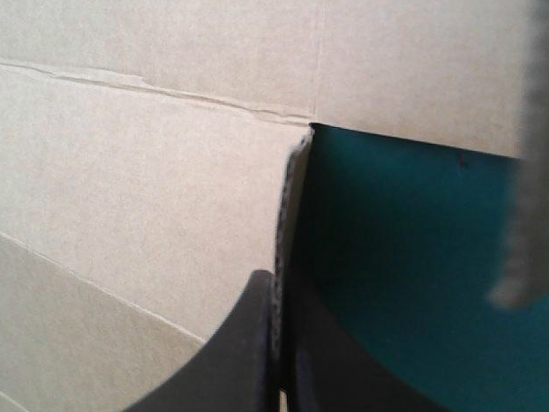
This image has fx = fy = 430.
Tell me the distance from the viewpoint to the spot at x=511, y=180. Round it.
Answer: 13 centimetres
Which is closer to where the photo was taken from, the spot at x=522, y=157 or the spot at x=91, y=146?
Answer: The spot at x=522, y=157
Which is more close to camera, the spot at x=426, y=109 or the spot at x=77, y=239?
Answer: The spot at x=426, y=109
Estimate the real-world distance between the spot at x=426, y=109 and the spot at x=511, y=180. Round it.
Answer: 3 centimetres
Find which of the spot at x=328, y=396 and the spot at x=432, y=313 lies farther from the camera.
Answer: The spot at x=432, y=313
If I drew a straight line from the spot at x=91, y=146 to the spot at x=432, y=313, how long would it be? Round it.
Answer: 19 centimetres
